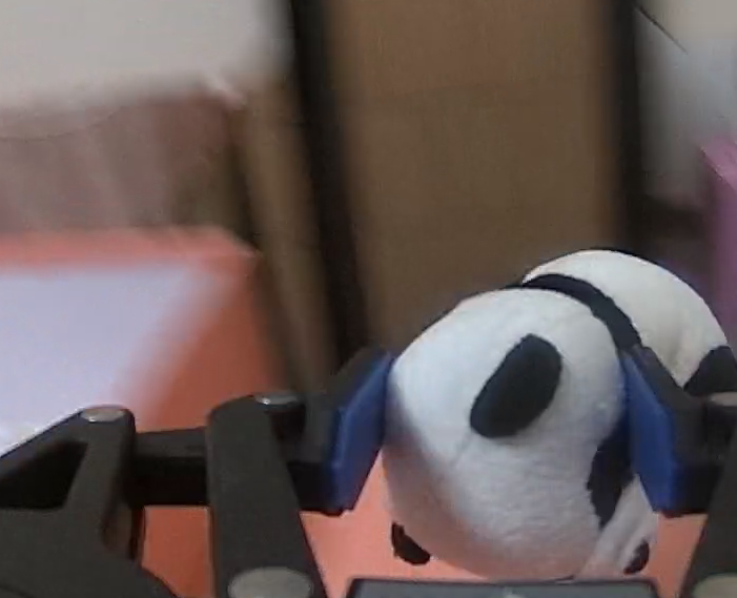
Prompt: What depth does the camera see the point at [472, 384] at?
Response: Approximately 11.6 cm.

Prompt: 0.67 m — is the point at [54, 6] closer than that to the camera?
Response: Yes

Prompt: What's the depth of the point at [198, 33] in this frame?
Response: Roughly 32.4 cm from the viewpoint.

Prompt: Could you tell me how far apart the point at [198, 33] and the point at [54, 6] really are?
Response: Roughly 7.9 cm in a straight line.

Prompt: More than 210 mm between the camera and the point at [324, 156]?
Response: Yes

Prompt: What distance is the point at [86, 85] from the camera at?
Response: Estimated at 34.7 cm.

